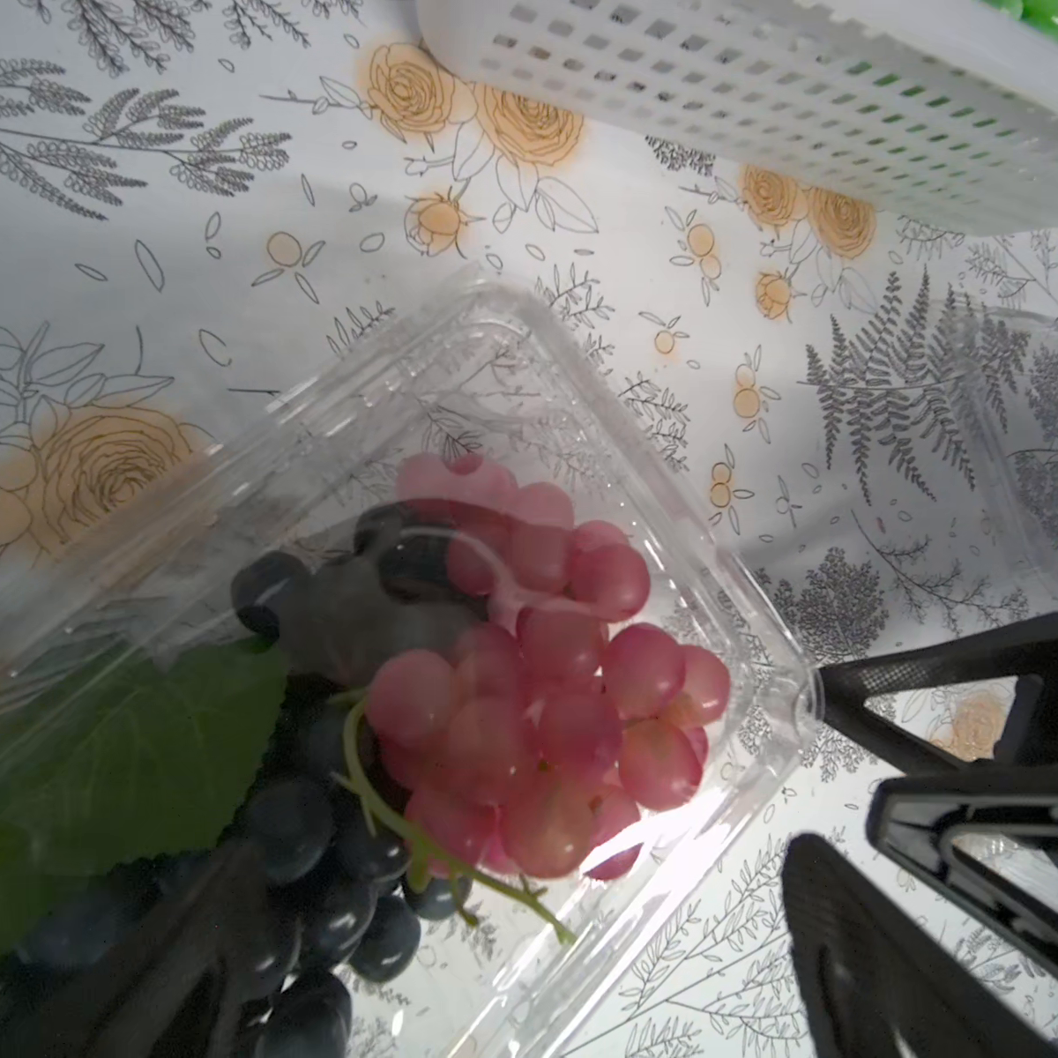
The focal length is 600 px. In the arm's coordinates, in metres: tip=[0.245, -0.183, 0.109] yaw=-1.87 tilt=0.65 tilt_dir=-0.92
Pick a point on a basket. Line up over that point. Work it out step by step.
Basket: pixel (920, 104)
Going straight down, the gripper lands at: (389, 714)
Error right in the picture ≈ 0.132 m
Error up in the picture ≈ 0.164 m
Picture right, in the arm's axes = (cos(yaw), sin(yaw)) = (cos(-1.87), sin(-1.87)) = (-0.295, -0.956)
Picture up, in the arm's axes = (-sin(yaw), cos(yaw)) = (0.956, -0.295)
Move = error right * picture right + error up * picture up = 0.132 * (-0.295, -0.956) + 0.164 * (0.956, -0.295) = (0.118, -0.175) m
New position = tip + move = (0.245, -0.183) + (0.118, -0.175) = (0.363, -0.358) m
Length of the move = sqrt(0.118^2 + (-0.175)^2) = 0.211 m
Lined up before moving (within 0.02 m)? 0.211 >= 0.02, so no
